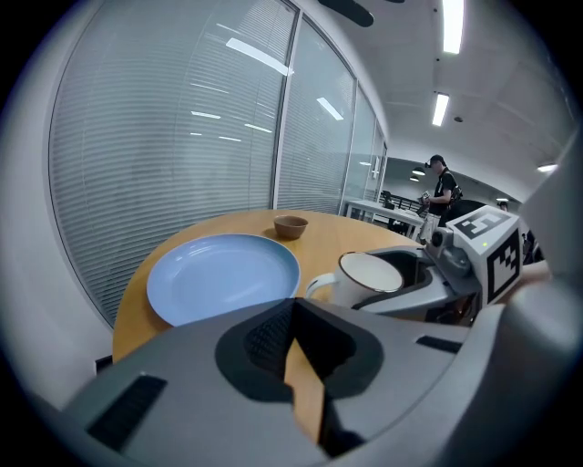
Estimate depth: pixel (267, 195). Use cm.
83.4
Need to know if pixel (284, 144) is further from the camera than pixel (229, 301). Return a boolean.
True
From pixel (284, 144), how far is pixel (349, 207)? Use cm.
133.3
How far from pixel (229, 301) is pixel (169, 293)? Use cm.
10.1
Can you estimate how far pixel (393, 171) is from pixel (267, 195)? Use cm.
504.5
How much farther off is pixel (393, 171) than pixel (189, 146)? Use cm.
340.5
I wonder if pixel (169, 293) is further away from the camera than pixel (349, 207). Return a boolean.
False
